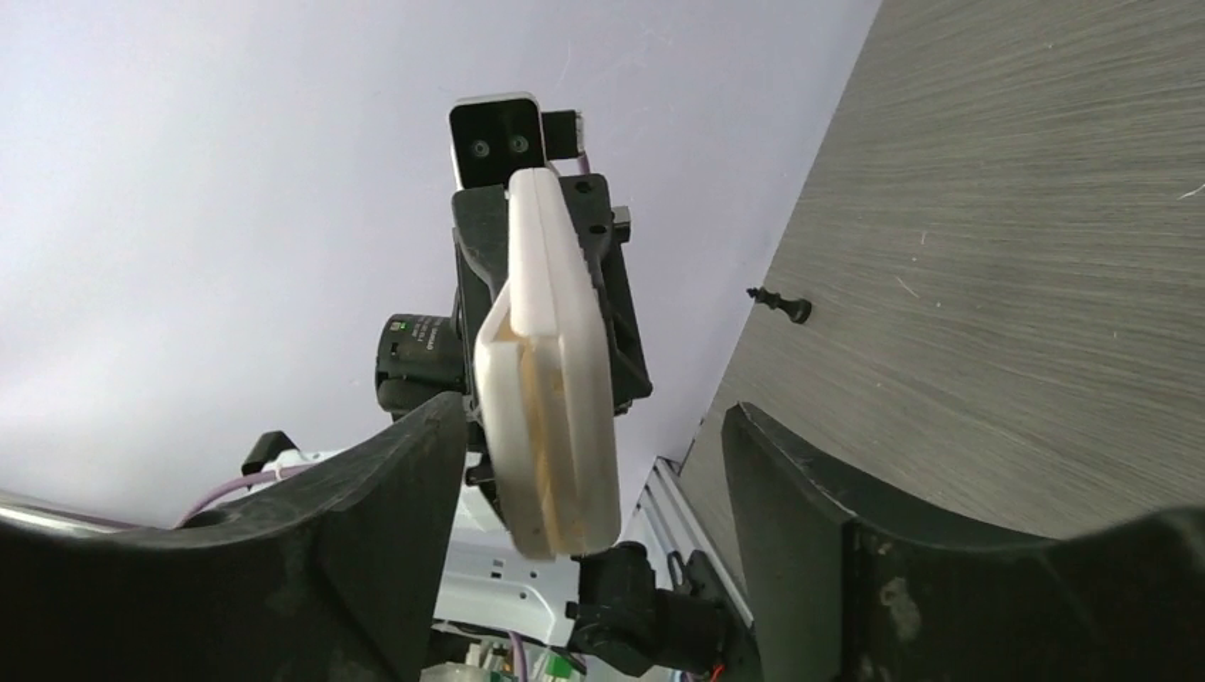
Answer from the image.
I need the width of the small white labelled cover.
Answer: 2.4 centimeters
What depth does the camera see the small white labelled cover at?
Options: 20.6 centimeters | 10.6 centimeters
Answer: 10.6 centimeters
